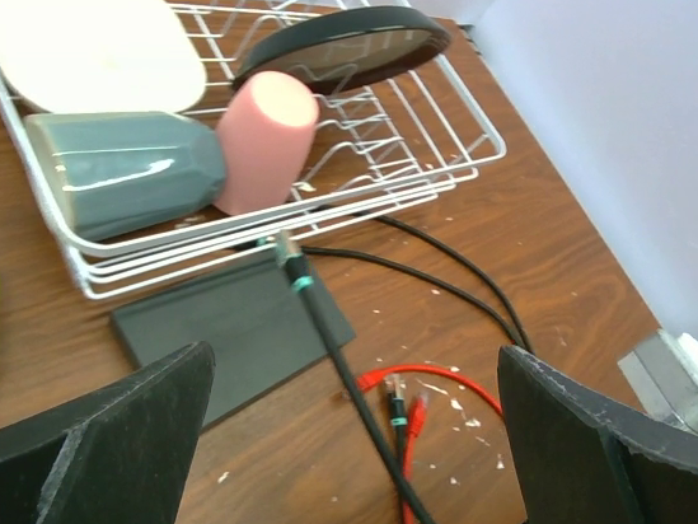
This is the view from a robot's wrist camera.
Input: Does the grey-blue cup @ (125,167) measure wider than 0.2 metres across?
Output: No.
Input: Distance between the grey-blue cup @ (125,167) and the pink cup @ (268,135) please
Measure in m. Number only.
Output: 0.095
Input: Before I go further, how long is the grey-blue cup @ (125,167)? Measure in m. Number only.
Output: 0.110
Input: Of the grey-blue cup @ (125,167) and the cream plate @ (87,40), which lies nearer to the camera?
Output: grey-blue cup
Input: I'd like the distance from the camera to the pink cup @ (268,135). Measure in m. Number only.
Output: 0.347
